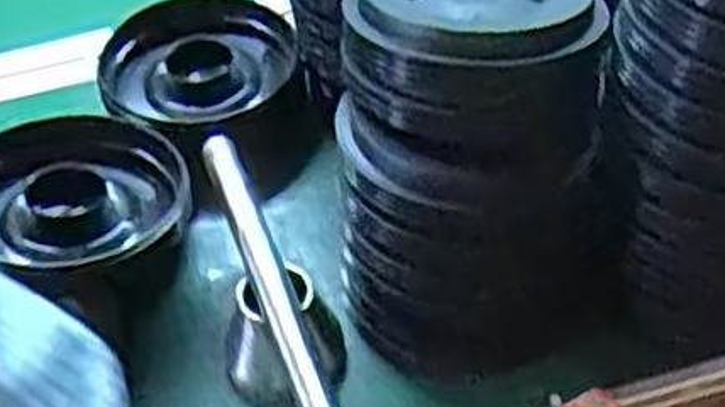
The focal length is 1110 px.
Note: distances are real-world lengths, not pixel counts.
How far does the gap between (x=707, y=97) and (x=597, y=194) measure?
0.217ft

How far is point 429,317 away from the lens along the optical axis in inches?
21.92

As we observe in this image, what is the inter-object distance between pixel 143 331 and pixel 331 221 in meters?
0.12

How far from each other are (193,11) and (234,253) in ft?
0.58

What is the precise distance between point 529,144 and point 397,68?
0.229ft

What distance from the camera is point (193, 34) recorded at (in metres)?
0.70

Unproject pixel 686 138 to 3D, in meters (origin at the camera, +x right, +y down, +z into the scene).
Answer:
(0.148, -0.030, 0.509)

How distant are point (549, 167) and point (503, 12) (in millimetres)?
74

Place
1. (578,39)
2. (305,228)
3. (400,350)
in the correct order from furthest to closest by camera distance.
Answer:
(305,228) > (400,350) > (578,39)

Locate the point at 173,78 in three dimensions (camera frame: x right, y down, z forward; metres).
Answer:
(-0.117, -0.077, 0.686)

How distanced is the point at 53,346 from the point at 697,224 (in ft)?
1.11

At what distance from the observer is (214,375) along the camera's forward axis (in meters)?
0.59

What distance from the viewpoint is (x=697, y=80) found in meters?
0.50

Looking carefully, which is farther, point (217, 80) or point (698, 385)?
point (217, 80)

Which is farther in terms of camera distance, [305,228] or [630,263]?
[305,228]

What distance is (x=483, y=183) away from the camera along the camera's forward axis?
518 millimetres

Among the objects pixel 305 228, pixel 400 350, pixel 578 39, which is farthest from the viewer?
pixel 305 228

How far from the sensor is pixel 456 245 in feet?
1.75

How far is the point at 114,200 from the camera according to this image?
1.916ft

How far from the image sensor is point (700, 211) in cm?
52.2

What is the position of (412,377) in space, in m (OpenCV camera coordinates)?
(0.026, 0.090, 0.573)

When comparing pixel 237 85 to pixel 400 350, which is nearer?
pixel 400 350

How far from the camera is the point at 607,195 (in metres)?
0.52
